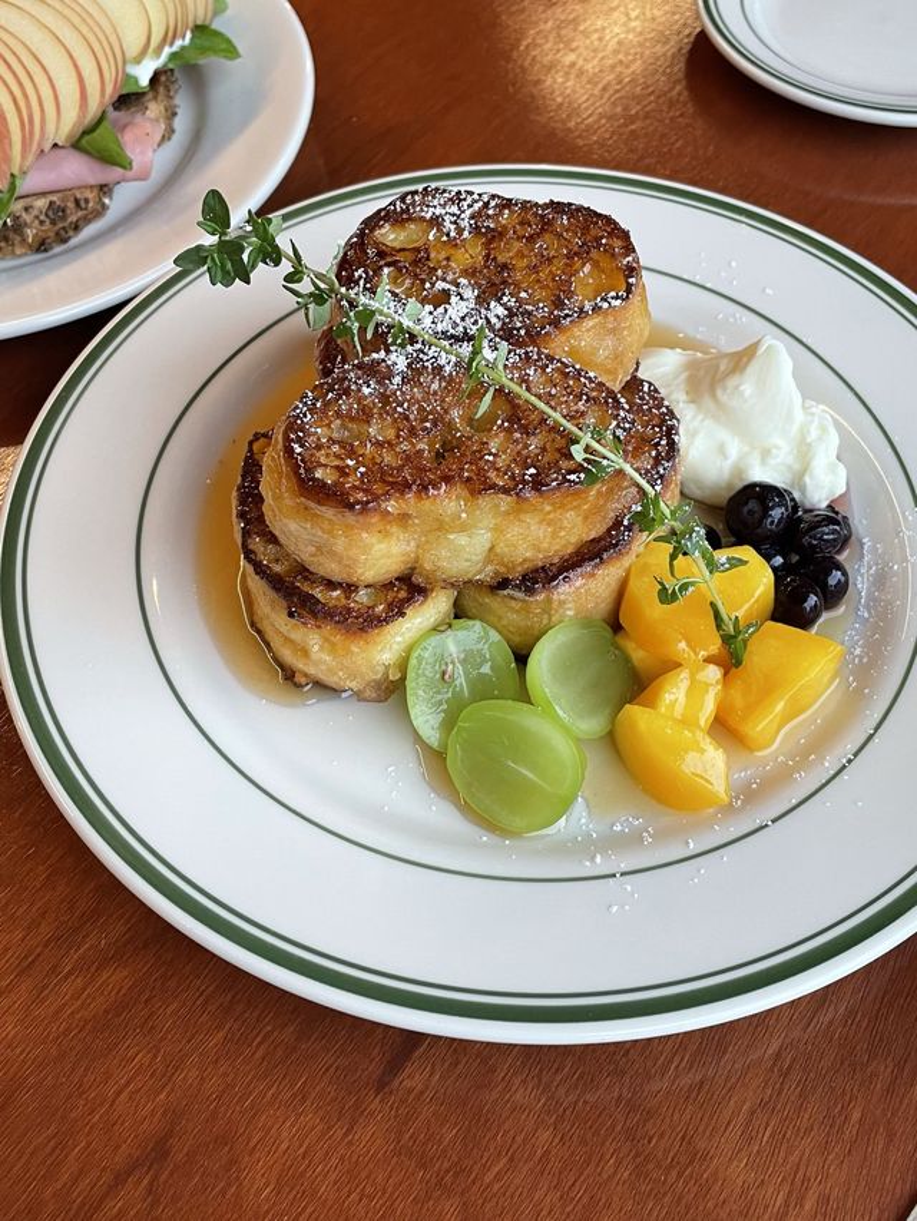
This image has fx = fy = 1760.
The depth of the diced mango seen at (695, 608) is 0.43 m.
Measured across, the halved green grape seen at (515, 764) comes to 0.03 m.
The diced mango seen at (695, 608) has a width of 0.04 m.
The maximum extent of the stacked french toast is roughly 0.13 m.
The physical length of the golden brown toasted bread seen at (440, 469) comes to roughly 0.09 m.
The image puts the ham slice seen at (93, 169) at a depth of 0.54 m.
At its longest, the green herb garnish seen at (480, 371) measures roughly 0.16 m.
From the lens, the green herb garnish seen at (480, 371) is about 0.40 m away.
